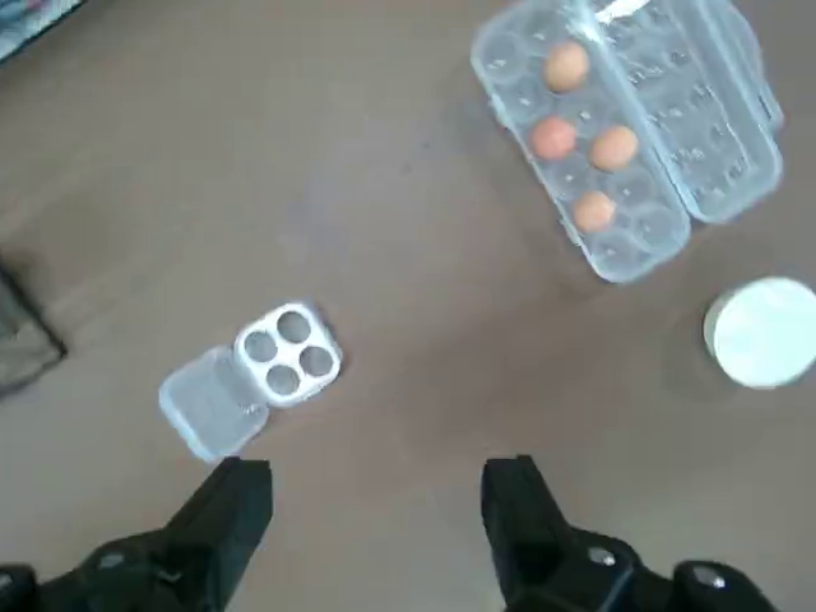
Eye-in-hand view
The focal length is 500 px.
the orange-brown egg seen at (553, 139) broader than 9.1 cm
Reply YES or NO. NO.
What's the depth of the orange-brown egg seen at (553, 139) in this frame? 49.1 cm.
